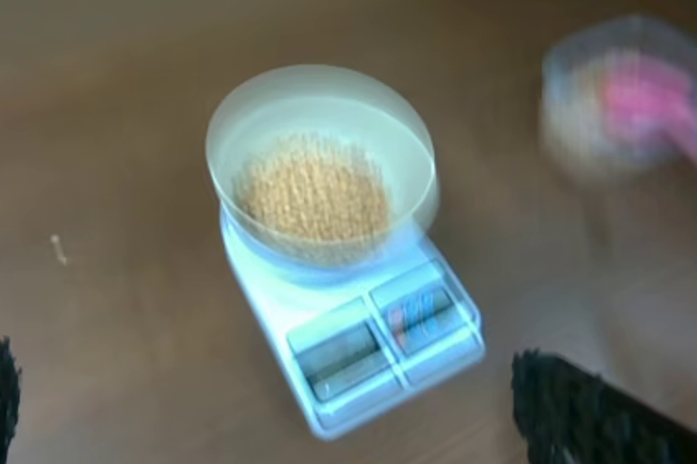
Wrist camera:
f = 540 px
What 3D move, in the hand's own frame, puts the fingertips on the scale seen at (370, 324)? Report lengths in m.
right: 0.069m, then down: 0.197m, then forward: 0.244m
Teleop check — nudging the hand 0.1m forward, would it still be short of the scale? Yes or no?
yes
